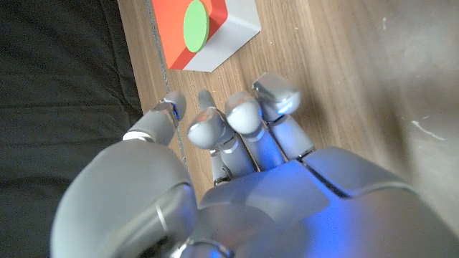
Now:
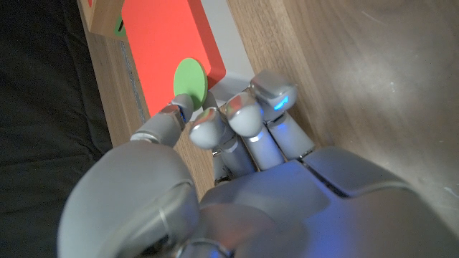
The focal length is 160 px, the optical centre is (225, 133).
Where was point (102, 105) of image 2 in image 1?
[130, 62]
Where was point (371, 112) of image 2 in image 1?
[361, 53]
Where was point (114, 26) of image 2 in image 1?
out of view
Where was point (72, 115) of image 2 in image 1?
[105, 68]
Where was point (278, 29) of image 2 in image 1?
out of view
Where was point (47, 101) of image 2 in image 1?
[85, 54]
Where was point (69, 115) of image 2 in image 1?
[103, 69]
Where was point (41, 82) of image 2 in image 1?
[80, 37]
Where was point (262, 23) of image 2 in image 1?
out of view
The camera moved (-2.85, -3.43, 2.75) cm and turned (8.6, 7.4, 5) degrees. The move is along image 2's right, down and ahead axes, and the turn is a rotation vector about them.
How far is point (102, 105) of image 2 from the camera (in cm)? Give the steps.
Match in image 1: (130, 62)
Lens distortion: small, but non-square pixels can throw off triangulation
Estimated depth ≈ 57.0 cm
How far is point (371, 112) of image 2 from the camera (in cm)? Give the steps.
Match in image 1: (361, 53)
Lens distortion: small, but non-square pixels can throw off triangulation
Estimated depth ≈ 13.3 cm
